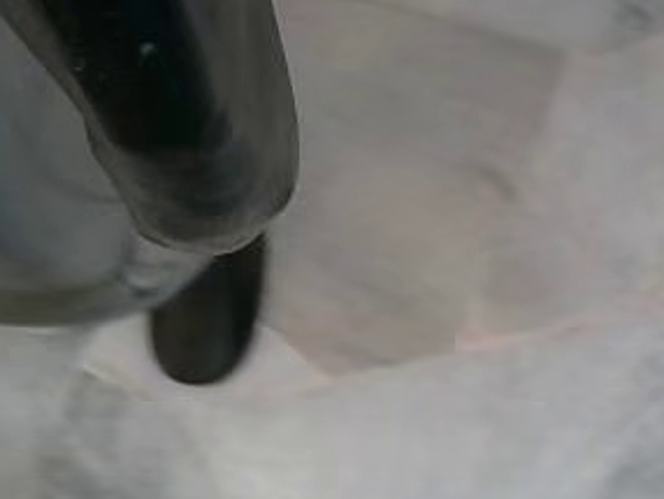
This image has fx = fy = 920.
sensor-to-point (x=625, y=421) distance: 23.2 inches
point-to-point distance point (x=207, y=117)–point (x=504, y=411): 21.6 inches
point (x=217, y=467) distance to camera: 23.5 inches
